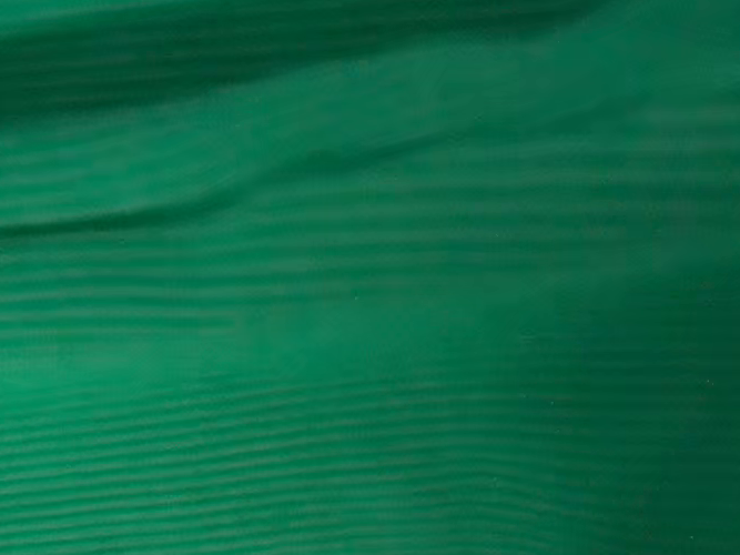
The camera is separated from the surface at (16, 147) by 0.077 m.
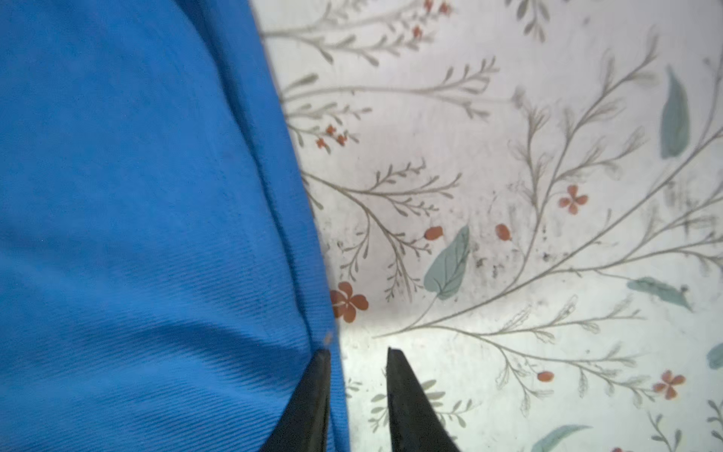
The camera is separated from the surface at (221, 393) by 0.114 m.
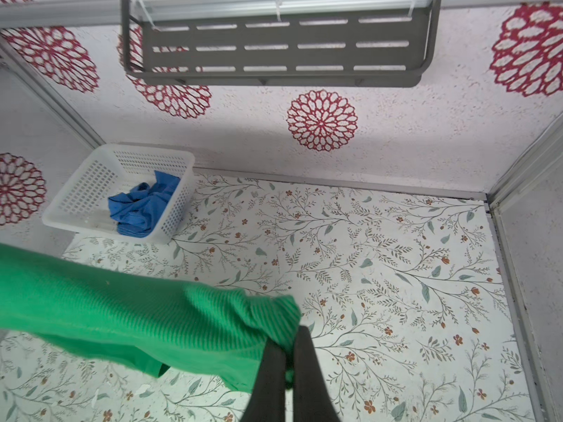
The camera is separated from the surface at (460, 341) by 0.443 m.
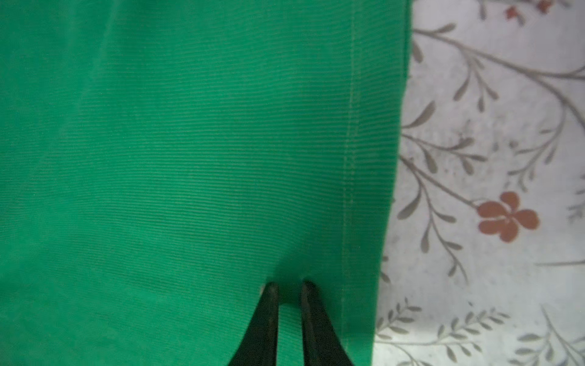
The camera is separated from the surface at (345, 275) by 0.092 m.
